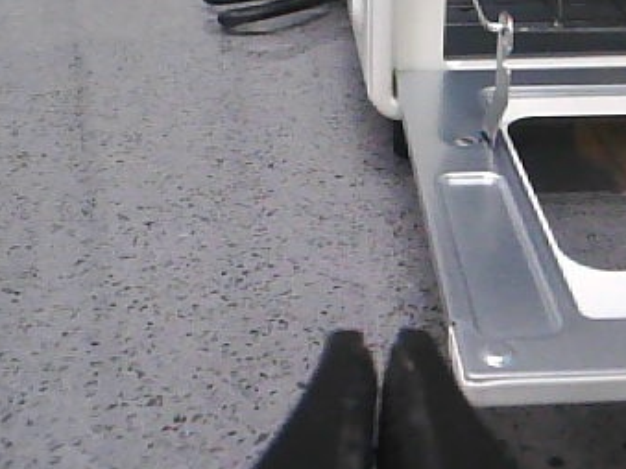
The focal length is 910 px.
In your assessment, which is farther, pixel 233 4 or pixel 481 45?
pixel 233 4

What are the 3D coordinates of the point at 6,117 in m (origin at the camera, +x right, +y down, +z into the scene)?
(-0.134, -0.052, 0.409)

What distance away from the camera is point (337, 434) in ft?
0.287

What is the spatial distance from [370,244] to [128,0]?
0.321 meters

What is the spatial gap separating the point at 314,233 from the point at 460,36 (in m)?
0.091

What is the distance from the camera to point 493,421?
227 mm

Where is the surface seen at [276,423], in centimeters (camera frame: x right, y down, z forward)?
(-0.9, 4.6, 23.2)

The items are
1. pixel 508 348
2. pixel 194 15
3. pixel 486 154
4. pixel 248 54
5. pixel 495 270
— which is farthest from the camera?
pixel 194 15

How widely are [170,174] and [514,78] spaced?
135 millimetres

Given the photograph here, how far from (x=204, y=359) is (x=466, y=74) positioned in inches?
5.40

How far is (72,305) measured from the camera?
0.919 feet

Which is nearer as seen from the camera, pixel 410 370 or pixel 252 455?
pixel 410 370

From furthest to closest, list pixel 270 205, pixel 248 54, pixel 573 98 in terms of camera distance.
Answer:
pixel 248 54
pixel 270 205
pixel 573 98

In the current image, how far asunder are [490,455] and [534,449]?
5.63 inches

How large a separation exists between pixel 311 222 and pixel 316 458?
0.233 meters

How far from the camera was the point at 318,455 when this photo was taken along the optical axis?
0.277 feet

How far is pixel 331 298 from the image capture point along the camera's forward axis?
0.903 ft

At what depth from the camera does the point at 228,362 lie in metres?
0.253

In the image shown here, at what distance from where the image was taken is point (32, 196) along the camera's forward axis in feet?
1.122

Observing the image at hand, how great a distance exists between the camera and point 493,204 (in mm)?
245

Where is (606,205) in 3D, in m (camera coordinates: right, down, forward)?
(0.103, -0.010, 0.313)

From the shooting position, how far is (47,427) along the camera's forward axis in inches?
9.31

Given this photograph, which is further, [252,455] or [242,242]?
[242,242]
